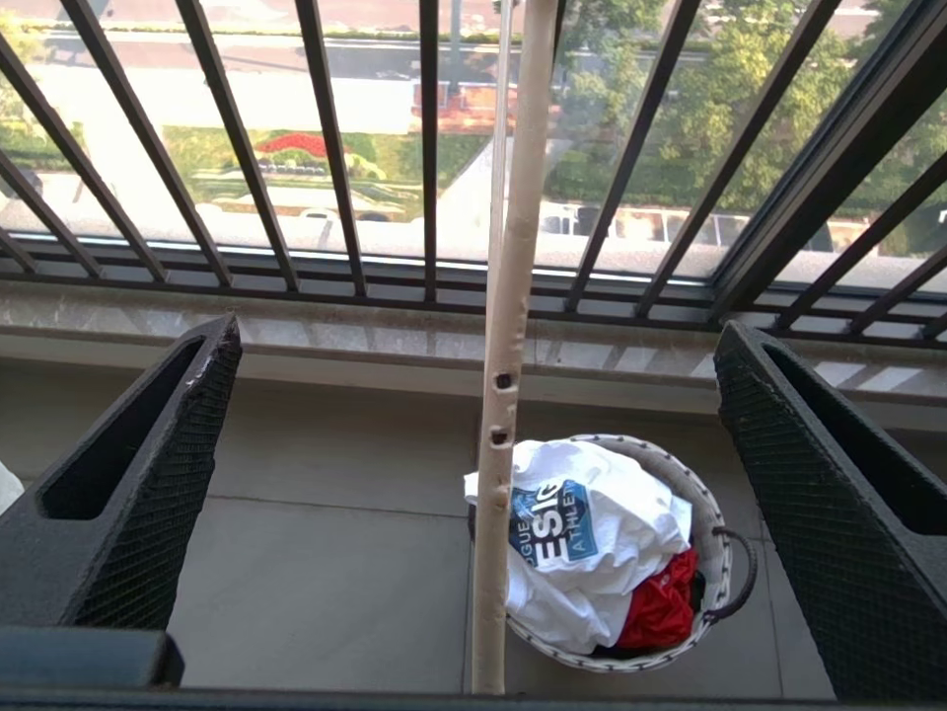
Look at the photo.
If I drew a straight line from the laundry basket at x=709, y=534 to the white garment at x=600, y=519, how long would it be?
I'd say 22.5 centimetres.

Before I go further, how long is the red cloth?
I'd guess 14.4 centimetres.

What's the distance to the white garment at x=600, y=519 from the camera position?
Depth: 91.0 centimetres.

